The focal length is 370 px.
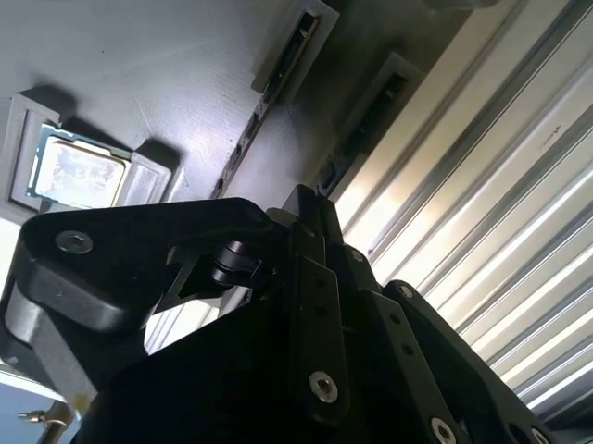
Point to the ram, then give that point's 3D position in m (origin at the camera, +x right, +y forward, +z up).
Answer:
(361,129), at (0.028, 0.155, 0.039)

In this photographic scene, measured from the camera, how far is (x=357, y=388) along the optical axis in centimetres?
7.3

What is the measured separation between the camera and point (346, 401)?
0.204ft

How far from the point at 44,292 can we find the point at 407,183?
5.97 inches

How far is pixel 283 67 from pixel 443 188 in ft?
0.316

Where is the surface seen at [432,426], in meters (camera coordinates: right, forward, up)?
(0.023, 0.062, -0.035)

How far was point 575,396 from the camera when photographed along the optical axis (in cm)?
26.1

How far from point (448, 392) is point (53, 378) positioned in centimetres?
8.4

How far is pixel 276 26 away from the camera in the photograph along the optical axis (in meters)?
0.137

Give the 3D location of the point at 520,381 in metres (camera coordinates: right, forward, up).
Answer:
(0.156, 0.252, -0.111)

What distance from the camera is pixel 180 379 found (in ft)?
0.206

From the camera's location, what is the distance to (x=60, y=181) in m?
0.158

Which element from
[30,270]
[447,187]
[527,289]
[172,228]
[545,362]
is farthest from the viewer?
[545,362]

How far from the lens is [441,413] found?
0.217ft

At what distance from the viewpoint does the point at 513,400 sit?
83mm

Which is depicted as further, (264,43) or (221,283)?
(264,43)

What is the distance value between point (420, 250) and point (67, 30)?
18.7 centimetres

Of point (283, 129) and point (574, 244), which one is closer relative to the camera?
point (283, 129)
